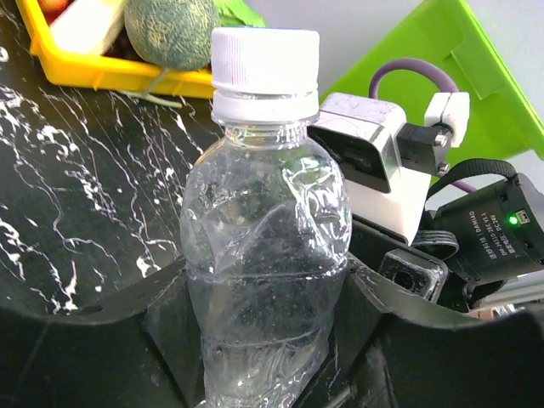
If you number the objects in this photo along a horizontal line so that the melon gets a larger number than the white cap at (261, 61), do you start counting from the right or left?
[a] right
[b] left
a
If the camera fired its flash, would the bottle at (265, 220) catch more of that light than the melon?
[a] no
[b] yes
b
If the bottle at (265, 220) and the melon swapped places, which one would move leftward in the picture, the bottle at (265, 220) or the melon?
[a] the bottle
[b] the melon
a
